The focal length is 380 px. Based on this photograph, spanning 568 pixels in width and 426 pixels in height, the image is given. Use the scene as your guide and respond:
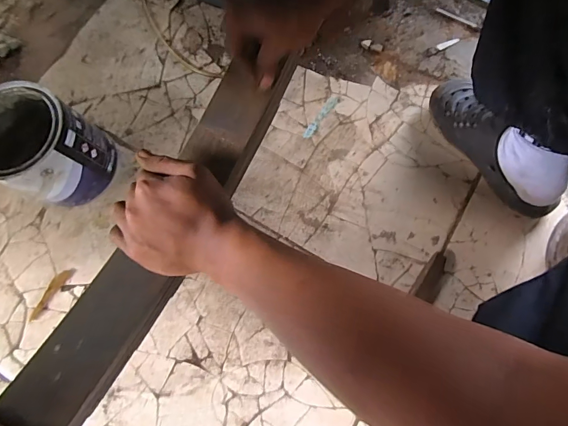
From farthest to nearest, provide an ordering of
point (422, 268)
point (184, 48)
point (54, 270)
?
point (184, 48), point (54, 270), point (422, 268)

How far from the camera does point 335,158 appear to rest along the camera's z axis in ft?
2.16

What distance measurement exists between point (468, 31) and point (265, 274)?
2.176 feet

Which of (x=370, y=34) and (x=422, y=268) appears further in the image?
(x=370, y=34)

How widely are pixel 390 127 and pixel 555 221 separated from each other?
0.31 meters

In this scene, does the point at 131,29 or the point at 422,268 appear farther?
the point at 131,29

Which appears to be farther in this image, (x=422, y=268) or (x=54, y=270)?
(x=54, y=270)

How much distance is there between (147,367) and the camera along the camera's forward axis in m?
0.61

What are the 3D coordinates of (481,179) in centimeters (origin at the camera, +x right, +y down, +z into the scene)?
(33.3, -5.6, 60.9)

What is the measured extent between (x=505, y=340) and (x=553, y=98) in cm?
39.5

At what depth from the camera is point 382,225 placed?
0.62 metres

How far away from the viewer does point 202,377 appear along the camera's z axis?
0.60 meters

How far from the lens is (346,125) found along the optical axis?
0.67 m

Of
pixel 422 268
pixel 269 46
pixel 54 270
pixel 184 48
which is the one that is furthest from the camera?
pixel 184 48

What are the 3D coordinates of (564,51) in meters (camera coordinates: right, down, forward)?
(0.337, -0.194, 0.417)

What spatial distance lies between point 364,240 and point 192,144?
32.3cm

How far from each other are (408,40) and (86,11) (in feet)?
2.07

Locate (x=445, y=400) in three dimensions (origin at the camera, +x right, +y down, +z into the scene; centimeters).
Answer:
(7.7, 8.8, 17.8)

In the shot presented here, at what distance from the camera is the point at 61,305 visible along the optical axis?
0.64m

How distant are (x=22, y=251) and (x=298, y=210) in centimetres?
45.3

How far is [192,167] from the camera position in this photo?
358 millimetres

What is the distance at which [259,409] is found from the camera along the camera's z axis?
1.941 ft

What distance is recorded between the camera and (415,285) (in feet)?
1.90
